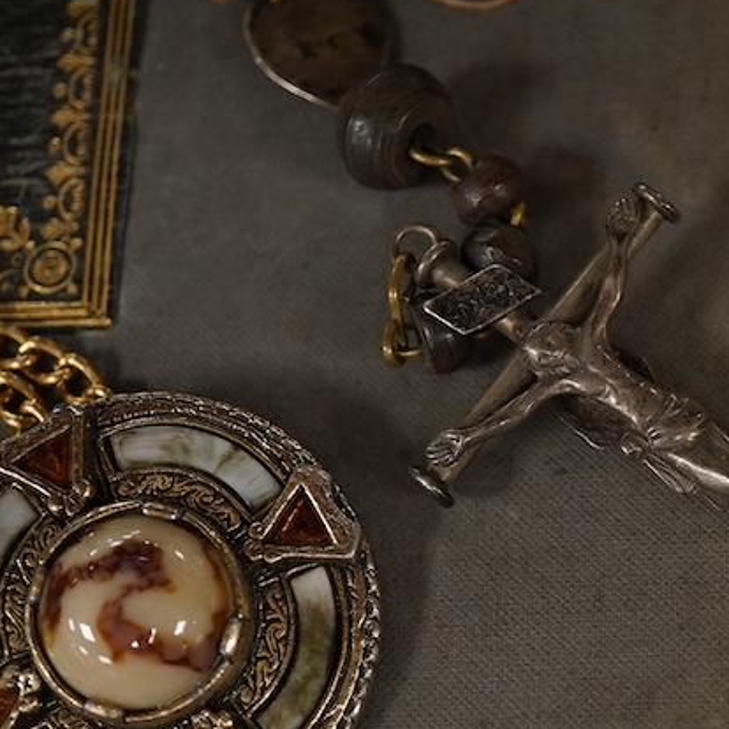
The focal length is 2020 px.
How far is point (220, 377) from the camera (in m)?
0.232
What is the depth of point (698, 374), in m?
0.228
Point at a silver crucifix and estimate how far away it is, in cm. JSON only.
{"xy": [624, 402], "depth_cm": 21.4}
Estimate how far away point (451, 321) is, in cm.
21.6
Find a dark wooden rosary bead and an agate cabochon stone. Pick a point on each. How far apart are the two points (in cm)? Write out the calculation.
Dark wooden rosary bead: at (393, 125), depth ≈ 22.7 cm
Agate cabochon stone: at (134, 611), depth ≈ 20.7 cm
Gap in the image plane ≈ 5.8 cm
Depth gap = 22.7 - 20.7 = 2.0 cm
Total distance = √(gap in the image plane² + depth gap²) = √(5.8² + 2.0²) = 6.1 cm
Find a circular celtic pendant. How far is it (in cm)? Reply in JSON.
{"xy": [148, 624], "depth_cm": 20.7}
